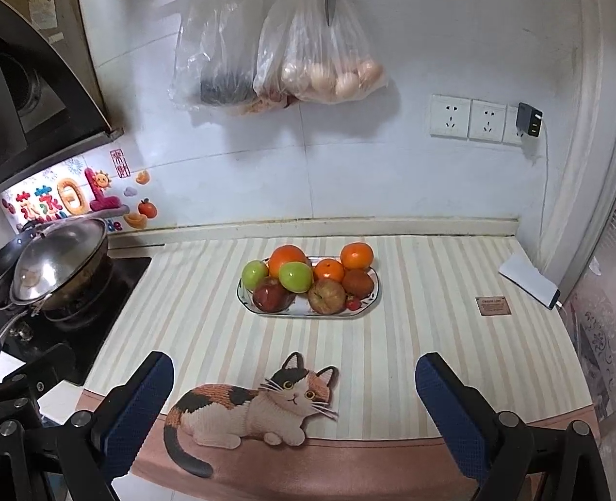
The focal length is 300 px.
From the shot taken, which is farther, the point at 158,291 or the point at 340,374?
the point at 158,291

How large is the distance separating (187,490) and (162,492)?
773mm

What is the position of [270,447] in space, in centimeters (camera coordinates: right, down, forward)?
(-5.0, 28.2, 36.0)

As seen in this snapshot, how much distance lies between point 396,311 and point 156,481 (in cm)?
59.1

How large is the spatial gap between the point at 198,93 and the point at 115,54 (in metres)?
0.307

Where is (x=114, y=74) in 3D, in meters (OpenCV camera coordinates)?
(-0.427, -0.410, 0.485)

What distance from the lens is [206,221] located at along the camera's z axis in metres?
0.752

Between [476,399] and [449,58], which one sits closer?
[476,399]

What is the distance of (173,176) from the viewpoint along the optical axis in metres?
0.669

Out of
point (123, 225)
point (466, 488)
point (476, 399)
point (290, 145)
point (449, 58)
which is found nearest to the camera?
point (476, 399)

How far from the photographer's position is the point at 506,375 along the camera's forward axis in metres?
0.398

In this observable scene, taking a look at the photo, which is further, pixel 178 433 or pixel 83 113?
pixel 83 113

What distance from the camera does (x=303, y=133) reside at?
58.7 centimetres

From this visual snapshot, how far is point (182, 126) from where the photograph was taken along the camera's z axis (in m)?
0.581

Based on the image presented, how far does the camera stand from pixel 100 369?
47.2cm

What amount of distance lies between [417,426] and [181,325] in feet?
1.567

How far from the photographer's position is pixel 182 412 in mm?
407

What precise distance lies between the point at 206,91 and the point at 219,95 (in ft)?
0.076

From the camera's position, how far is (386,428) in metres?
0.368

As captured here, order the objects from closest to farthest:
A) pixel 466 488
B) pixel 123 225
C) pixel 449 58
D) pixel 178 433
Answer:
pixel 466 488 → pixel 178 433 → pixel 449 58 → pixel 123 225

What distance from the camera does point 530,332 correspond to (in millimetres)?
451

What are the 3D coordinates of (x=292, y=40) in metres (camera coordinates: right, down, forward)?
(-0.019, -0.338, 0.394)

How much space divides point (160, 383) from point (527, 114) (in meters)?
0.705
